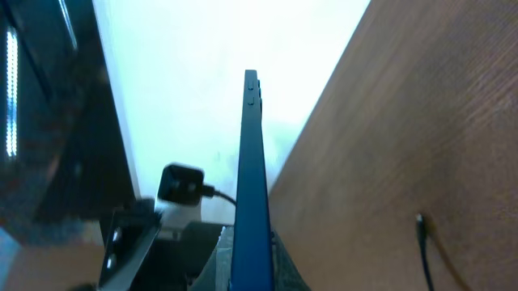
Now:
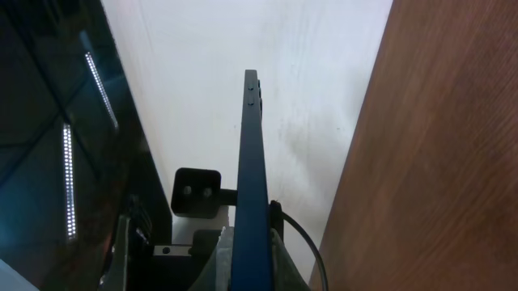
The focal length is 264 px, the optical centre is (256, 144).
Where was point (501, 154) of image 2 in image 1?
[411, 157]
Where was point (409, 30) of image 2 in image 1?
[378, 29]
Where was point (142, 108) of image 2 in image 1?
[106, 43]
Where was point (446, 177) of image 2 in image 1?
[370, 166]
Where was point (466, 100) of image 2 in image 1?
[401, 106]
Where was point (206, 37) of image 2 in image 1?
out of view
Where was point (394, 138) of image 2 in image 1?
[341, 124]
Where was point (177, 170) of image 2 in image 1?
moved
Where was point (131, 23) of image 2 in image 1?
out of view
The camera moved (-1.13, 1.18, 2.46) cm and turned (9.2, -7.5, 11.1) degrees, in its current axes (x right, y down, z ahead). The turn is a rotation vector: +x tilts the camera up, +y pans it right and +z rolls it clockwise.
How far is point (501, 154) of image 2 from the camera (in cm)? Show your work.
In image 1: (411, 157)
Lens distortion: small
Without the rotation = (411, 157) rotated by (-9.2, 7.5, -11.1) degrees = (468, 166)
Parallax in x = 468 - 501 = -33 px
Pixels from centre = 468 - 256 = 212 px
Depth = (focal length * move right - pixels from centre * move ahead) / parallax = (264 * (-1.13) - 212 * 2.46) / (-33) = (-298.32 - 521.52) / (-33) = -819.84 / (-33) = 24.8 cm
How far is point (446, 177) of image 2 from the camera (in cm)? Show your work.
In image 1: (370, 166)
Lens distortion: small
Without the rotation = (370, 166) rotated by (-9.2, 7.5, -11.1) degrees = (423, 184)
Parallax in x = 423 - 446 = -23 px
Pixels from centre = 423 - 256 = 167 px
Depth = (focal length * move right - pixels from centre * move ahead) / parallax = (264 * (-1.13) - 167 * 2.46) / (-23) = (-298.32 - 410.82) / (-23) = -709.14 / (-23) = 30.8 cm
